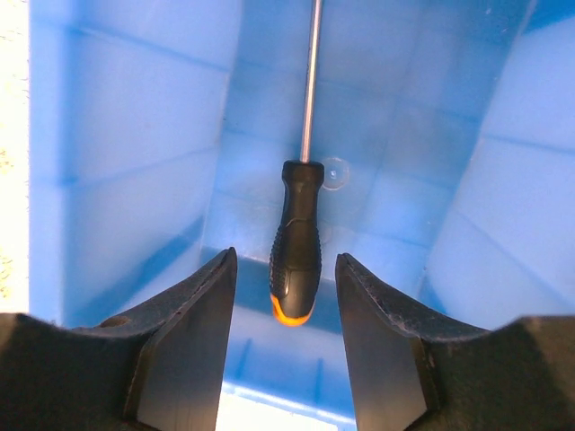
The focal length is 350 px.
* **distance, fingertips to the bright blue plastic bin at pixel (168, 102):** 0.076 meters
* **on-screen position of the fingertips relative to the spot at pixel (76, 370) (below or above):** above
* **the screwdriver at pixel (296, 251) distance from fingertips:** 0.022 meters
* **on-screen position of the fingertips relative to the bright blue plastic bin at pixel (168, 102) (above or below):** below
